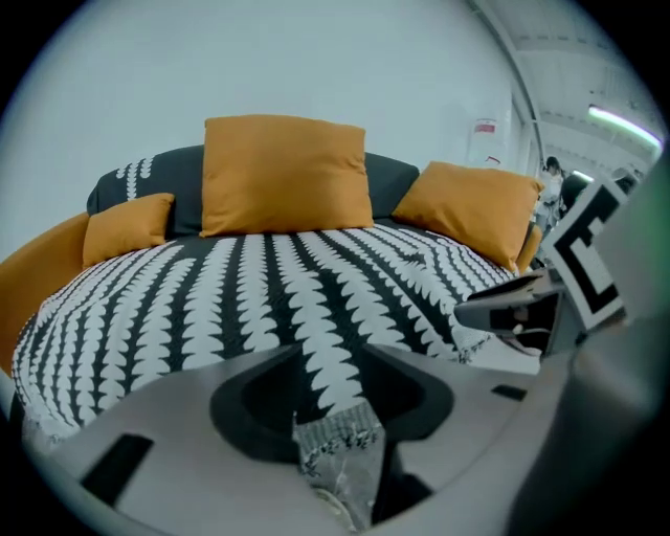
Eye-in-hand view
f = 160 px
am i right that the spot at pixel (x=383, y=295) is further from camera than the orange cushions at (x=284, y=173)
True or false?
False.

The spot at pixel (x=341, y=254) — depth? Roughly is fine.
26 cm.

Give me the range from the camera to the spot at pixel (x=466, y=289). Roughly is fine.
19 cm.

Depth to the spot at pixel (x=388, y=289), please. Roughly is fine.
18 cm.

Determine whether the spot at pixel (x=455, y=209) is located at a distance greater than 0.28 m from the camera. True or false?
True.

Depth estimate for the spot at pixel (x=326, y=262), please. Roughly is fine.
23 cm.

